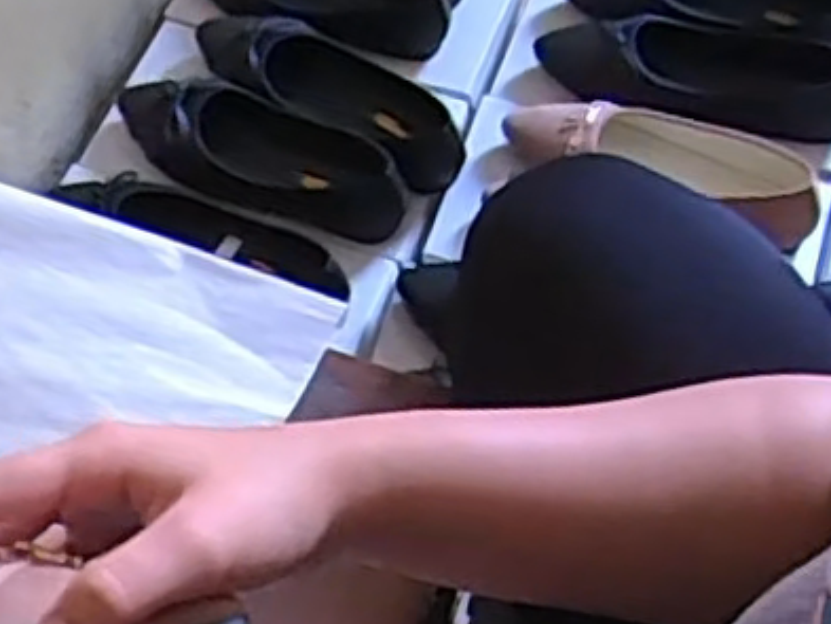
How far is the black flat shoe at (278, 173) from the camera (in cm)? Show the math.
Opposite edges: (117, 101), (406, 215)
Actual size parallel to the image plane ≈ 24.3 cm
Apparent size = sqrt((406 - 117)^2 + (215 - 101)^2) = 311 px
Focal length ≈ 1300 px
Depth = focal length * actual size / apparent size = 1300 * 24.3 / 311 = 101.6 cm
